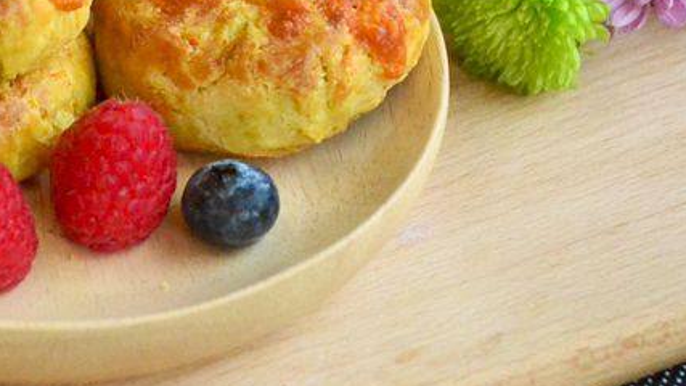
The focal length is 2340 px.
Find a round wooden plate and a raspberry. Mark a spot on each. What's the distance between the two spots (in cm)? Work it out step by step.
Round wooden plate: at (65, 279), depth ~ 40.3 cm
Raspberry: at (113, 176), depth ~ 39.7 cm
Difference in the image plane ~ 2.0 cm
Depth difference = 40.3 - 39.7 = 0.6 cm
Distance = sqrt(difference in the image plane**2 + depth difference**2) = sqrt(2.0**2 + 0.6**2) = 2.1 cm
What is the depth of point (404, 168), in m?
0.414
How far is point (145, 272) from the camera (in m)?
0.404
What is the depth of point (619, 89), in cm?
45.8
